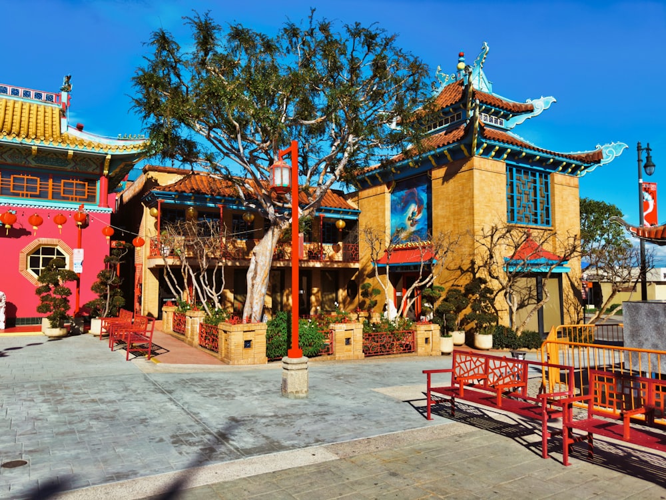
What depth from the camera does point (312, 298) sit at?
86.3 ft

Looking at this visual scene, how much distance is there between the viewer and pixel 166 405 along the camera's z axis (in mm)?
8688

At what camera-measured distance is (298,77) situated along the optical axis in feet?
44.7

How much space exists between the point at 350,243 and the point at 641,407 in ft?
64.2

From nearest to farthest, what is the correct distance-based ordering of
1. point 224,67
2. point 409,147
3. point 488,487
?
point 488,487, point 224,67, point 409,147

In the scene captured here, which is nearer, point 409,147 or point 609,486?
point 609,486

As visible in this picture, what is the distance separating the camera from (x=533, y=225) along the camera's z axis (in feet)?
68.6

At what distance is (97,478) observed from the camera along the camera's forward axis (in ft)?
17.6

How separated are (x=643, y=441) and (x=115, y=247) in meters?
20.6

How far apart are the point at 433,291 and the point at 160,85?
12198mm

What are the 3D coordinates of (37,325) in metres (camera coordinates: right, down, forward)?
(-12.15, 3.11, 20.02)

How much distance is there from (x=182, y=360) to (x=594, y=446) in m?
10.2

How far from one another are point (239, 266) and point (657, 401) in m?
18.0

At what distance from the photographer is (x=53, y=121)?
2116cm

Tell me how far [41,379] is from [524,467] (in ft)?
32.2

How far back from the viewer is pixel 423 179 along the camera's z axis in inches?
877

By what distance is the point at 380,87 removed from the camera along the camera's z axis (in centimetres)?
1530

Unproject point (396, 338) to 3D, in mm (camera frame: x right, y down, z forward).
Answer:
(2118, 2938, 16203)

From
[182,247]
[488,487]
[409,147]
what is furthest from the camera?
[409,147]

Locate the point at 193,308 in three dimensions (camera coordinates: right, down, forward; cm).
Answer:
(-546, 228, 1905)

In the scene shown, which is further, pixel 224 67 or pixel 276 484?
pixel 224 67

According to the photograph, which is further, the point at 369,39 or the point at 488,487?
the point at 369,39

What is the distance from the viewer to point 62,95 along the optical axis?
21.6 meters
